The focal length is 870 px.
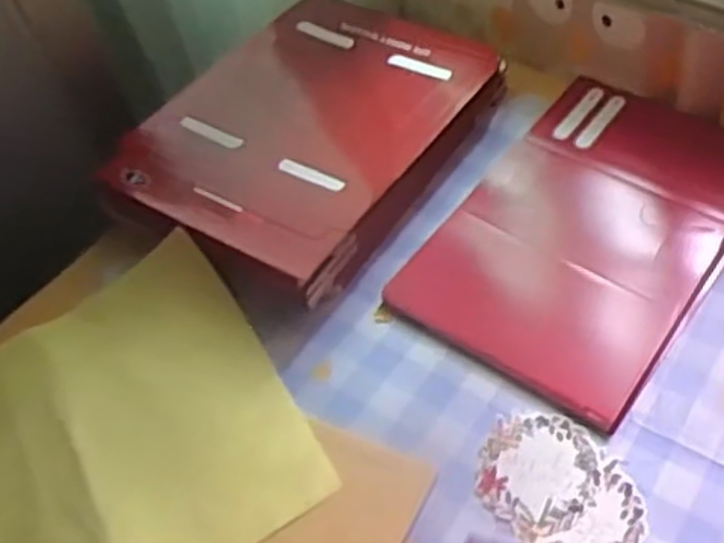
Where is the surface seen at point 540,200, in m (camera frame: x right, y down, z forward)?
(0.141, -0.056, 0.667)

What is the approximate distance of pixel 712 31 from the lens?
0.573m

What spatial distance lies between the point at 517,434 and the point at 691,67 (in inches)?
12.07

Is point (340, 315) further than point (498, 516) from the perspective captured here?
Yes

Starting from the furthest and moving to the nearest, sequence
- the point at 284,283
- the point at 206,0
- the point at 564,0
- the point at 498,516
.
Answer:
the point at 206,0 > the point at 564,0 > the point at 284,283 > the point at 498,516

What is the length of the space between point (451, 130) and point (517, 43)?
126 millimetres

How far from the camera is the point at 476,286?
65.2 cm

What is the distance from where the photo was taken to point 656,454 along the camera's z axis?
50.1 cm

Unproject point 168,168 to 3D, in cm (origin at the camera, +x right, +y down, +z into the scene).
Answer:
(-13.6, -7.9, 66.7)

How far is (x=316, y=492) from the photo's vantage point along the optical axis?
1.727 feet

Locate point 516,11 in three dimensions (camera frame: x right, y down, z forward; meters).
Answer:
(0.131, -0.219, 0.703)

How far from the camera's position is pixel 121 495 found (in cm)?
53.3

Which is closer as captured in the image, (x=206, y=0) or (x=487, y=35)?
(x=487, y=35)

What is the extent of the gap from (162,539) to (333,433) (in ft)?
0.343

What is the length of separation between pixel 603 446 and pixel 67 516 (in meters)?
0.299

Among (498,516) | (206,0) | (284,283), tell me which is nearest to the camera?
(498,516)

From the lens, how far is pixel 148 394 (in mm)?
571

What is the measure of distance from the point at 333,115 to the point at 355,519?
332mm

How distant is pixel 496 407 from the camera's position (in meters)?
0.542

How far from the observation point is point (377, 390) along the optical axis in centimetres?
56.3

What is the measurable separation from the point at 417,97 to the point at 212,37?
43.7 cm

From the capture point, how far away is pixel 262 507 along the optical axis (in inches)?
20.61
